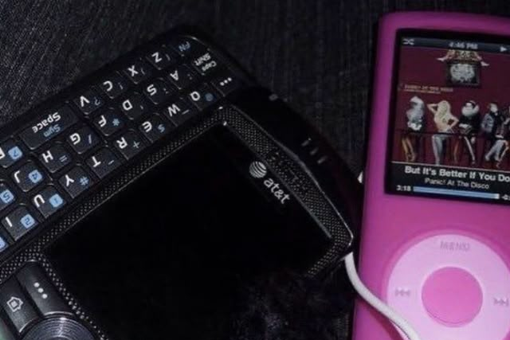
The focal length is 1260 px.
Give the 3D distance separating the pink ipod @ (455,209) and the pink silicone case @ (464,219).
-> 0.3 centimeters
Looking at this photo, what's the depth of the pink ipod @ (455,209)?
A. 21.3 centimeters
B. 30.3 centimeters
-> B.
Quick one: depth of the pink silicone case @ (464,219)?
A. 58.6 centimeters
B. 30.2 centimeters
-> B.
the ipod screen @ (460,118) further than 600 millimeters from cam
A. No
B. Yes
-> A.
